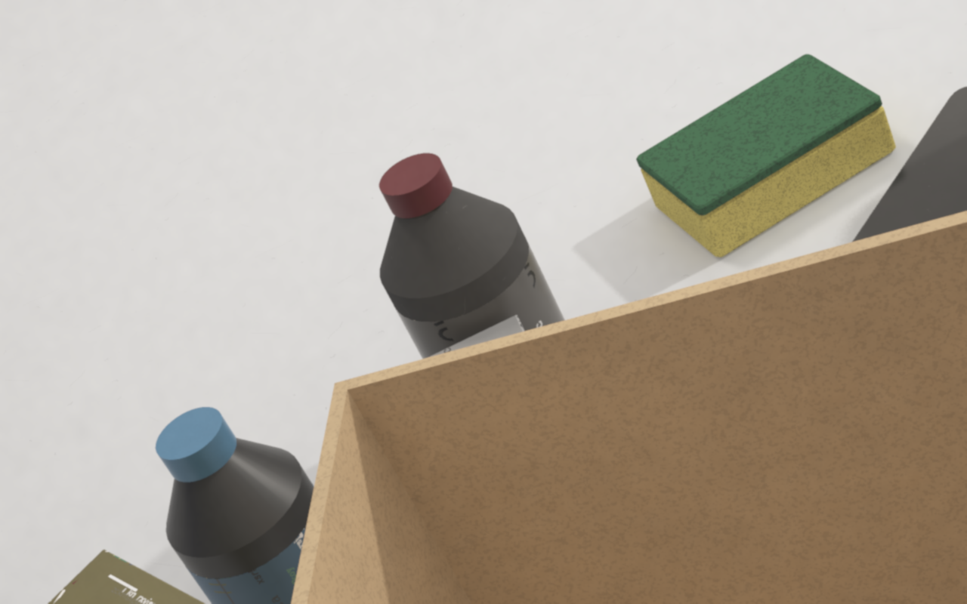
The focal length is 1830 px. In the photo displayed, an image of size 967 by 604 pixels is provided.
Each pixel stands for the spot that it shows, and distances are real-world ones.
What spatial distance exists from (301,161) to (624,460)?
2.065 feet

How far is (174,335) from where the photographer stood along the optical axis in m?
1.060

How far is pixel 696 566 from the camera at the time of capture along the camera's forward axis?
598mm

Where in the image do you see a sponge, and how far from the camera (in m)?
(766,153), 0.907 m

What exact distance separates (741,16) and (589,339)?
23.22 inches

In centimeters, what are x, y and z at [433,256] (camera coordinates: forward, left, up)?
(80.4, 2.2, 2.0)

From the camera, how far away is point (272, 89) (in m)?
1.261

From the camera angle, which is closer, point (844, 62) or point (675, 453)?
point (675, 453)

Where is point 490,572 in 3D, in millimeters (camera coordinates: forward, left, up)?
(606, -2, -90)

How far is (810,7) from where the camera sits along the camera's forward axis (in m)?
1.067

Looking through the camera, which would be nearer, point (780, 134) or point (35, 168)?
point (780, 134)

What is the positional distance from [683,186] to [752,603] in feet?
1.132

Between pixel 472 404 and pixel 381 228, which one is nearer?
pixel 472 404

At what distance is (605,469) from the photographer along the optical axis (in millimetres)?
574

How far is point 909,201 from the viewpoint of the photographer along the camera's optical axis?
87.6cm

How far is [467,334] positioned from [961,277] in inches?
13.04

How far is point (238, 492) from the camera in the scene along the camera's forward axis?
73.6cm

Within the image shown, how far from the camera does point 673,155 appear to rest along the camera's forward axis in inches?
36.96
